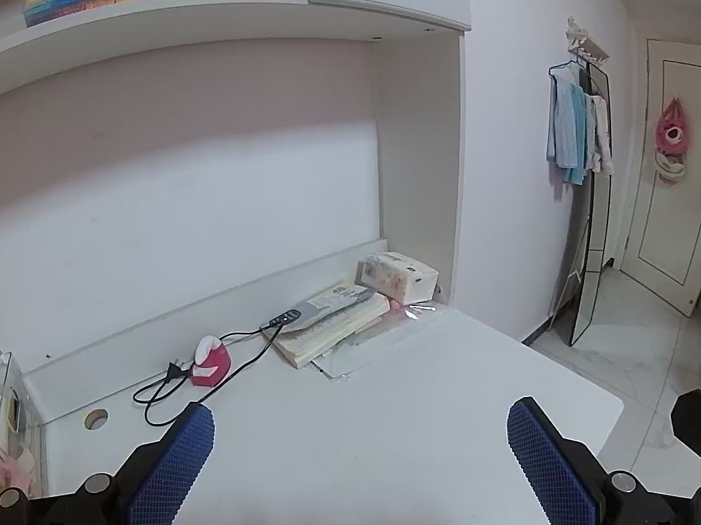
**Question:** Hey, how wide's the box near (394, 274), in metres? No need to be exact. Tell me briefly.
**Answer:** The real width of the box near (394, 274) is roughly 0.08 m.

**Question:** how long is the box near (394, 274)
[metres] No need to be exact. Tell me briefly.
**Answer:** The length of the box near (394, 274) is about 0.15 m.

